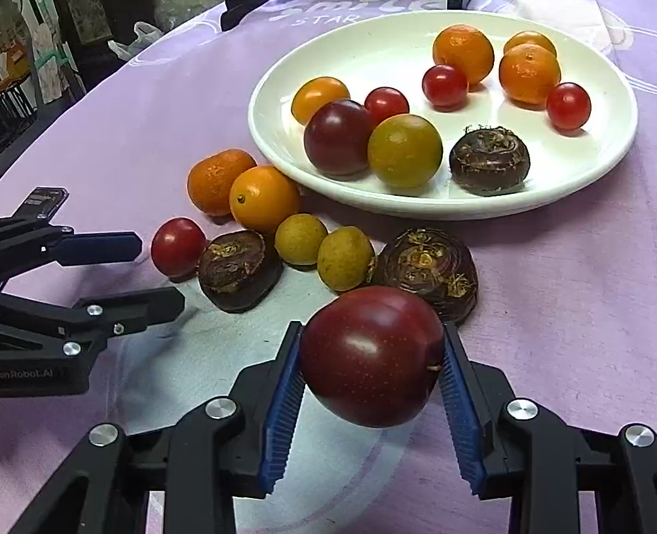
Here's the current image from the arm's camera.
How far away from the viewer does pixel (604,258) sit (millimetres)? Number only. 159
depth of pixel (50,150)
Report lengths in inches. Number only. 15.5
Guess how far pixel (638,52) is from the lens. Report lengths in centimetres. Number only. 24.7
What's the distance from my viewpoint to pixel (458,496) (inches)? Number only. 4.8
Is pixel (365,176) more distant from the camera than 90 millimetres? yes
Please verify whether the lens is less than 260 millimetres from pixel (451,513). yes
